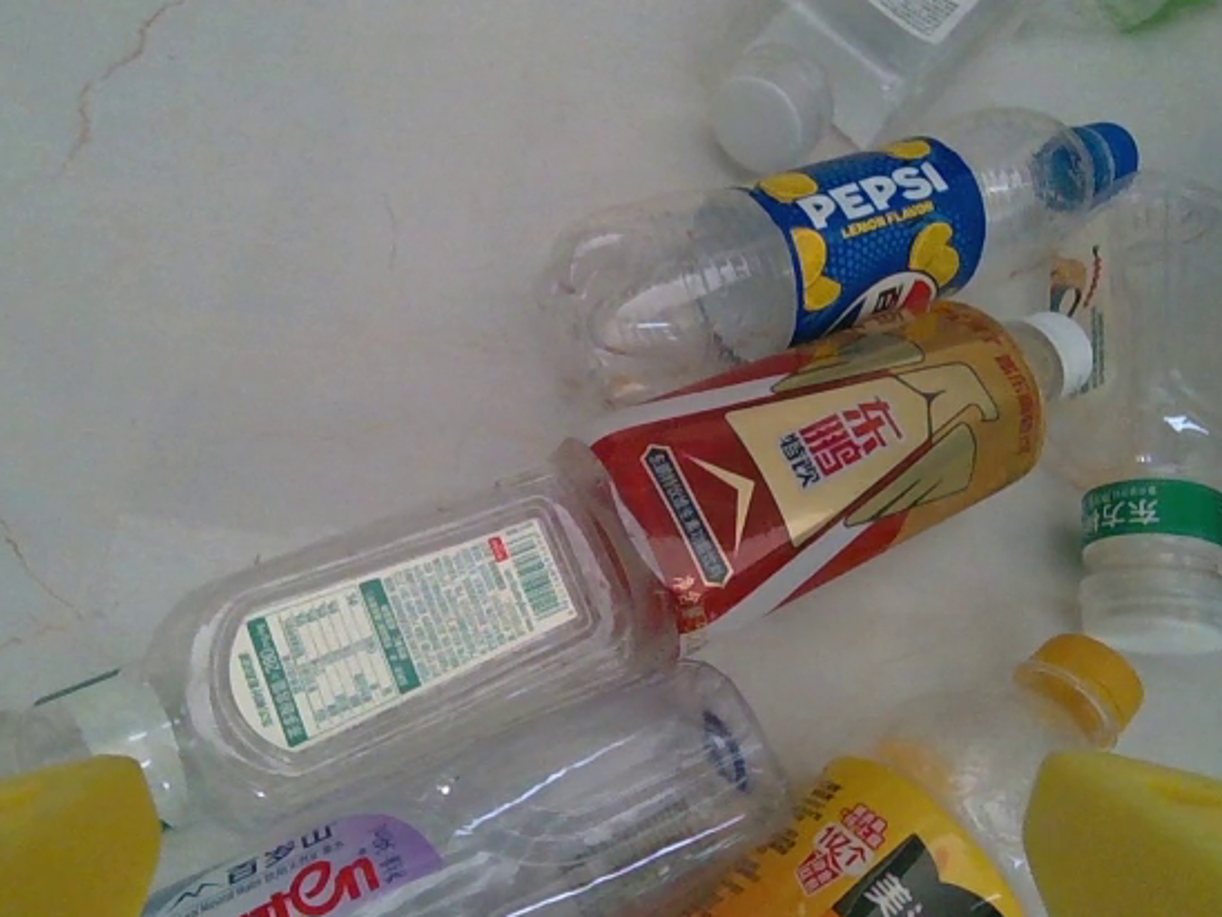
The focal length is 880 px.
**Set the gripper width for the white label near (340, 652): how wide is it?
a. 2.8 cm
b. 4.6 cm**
a

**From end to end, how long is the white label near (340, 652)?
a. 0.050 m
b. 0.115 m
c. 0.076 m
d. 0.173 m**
c

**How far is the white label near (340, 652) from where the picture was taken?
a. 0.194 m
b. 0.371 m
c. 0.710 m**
a

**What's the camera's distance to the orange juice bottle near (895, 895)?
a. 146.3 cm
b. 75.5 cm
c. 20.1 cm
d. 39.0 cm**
c

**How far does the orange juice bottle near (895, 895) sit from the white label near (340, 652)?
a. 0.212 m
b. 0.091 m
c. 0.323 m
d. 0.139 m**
d

